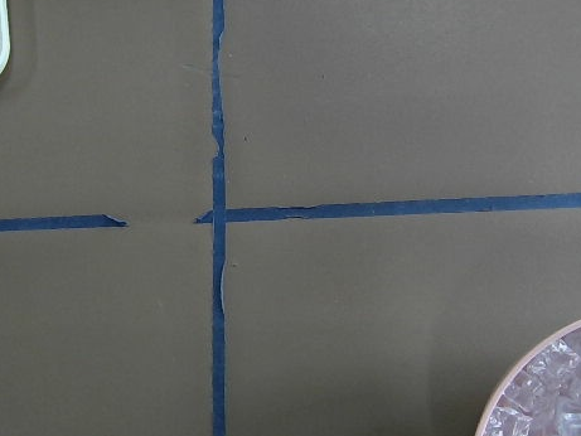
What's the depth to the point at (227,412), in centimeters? 42.2cm
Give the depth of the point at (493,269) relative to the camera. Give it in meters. 0.402m
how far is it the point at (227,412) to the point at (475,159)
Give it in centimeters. 25.5cm
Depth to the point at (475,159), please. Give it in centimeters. 41.2cm
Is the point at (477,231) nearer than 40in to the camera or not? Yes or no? yes
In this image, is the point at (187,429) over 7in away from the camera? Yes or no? yes
